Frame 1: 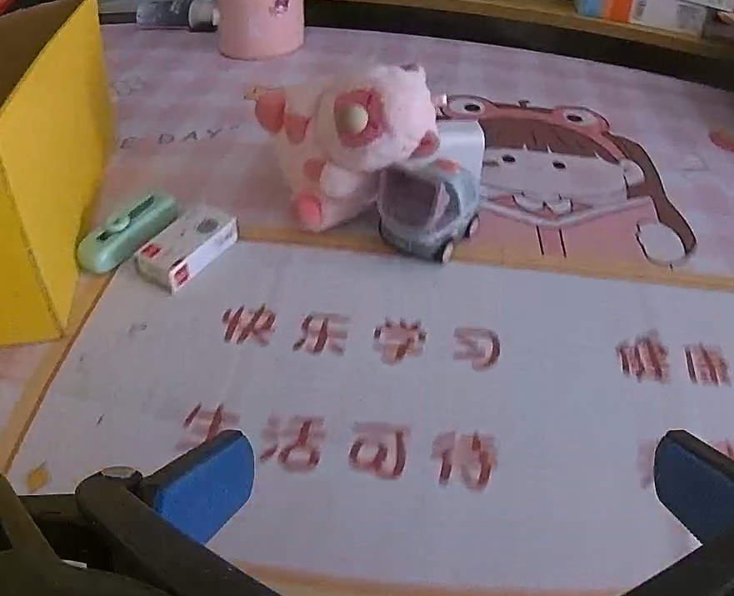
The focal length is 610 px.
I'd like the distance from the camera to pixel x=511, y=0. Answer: I'd estimate 61.1 centimeters.
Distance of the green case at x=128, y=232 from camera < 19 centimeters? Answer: no
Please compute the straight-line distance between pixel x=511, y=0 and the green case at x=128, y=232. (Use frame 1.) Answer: Around 49.0 centimeters, point to point.
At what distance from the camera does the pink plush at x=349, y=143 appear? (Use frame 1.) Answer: 30.6 centimeters from the camera.
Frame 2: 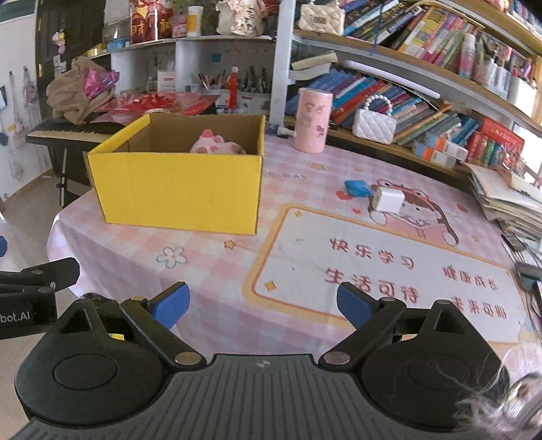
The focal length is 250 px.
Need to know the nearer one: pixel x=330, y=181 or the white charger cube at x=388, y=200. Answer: It's the white charger cube at x=388, y=200.
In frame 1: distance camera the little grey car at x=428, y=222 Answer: The camera is 31.9 centimeters from the little grey car at x=428, y=222.
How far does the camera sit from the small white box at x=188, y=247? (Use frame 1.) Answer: About 33.0 centimeters.
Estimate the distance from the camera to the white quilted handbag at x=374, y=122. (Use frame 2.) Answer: Maybe 63.8 centimeters.
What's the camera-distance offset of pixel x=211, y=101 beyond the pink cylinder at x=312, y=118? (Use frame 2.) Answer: Around 16.6 centimeters deeper.
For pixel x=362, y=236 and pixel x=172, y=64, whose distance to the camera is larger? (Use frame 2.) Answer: My answer is pixel x=172, y=64.
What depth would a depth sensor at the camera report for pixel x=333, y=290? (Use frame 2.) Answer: Depth: 28.9 centimeters.
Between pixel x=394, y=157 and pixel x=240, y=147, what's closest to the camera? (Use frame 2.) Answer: Pixel x=240, y=147 is closest.
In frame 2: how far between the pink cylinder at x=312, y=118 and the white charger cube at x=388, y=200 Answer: 28.8 centimeters or so.
